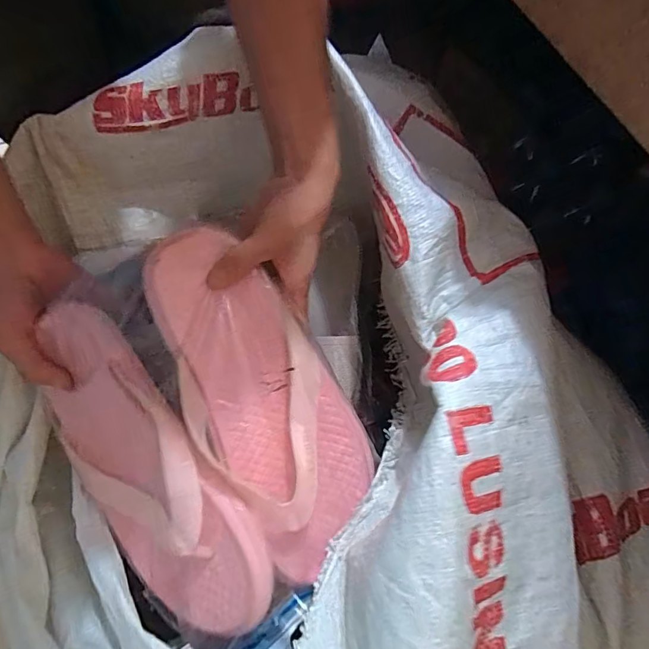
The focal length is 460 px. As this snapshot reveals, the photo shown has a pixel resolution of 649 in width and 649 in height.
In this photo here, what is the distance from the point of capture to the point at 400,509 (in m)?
0.269

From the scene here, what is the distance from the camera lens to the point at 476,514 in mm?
265

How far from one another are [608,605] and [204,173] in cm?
51.2

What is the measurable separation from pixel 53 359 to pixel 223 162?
248 mm

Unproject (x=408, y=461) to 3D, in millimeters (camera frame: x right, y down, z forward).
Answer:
(66, 107, 358)

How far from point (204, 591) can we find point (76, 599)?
0.110 meters

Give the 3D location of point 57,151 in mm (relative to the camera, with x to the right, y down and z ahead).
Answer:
(-241, -156, 414)

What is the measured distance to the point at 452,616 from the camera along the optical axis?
0.802 feet

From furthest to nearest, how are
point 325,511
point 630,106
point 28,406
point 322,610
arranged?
point 28,406, point 325,511, point 322,610, point 630,106

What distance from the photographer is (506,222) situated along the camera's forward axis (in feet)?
1.208

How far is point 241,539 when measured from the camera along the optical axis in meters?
0.290

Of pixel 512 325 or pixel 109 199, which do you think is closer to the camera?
pixel 512 325

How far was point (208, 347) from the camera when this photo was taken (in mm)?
312

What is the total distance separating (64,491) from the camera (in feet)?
1.320

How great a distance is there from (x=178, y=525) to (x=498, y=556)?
197 mm

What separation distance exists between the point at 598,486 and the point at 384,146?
30.5 cm

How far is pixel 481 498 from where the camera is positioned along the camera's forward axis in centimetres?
26.7

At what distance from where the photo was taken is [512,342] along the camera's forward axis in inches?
11.98

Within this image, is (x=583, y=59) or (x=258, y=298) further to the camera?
(x=258, y=298)

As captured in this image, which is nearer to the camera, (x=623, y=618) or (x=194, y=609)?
(x=194, y=609)

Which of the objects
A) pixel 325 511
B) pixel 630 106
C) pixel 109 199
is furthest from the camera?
pixel 109 199

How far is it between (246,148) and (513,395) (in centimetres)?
34.7

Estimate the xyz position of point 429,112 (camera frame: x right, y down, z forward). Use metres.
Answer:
(0.100, -0.202, 0.436)
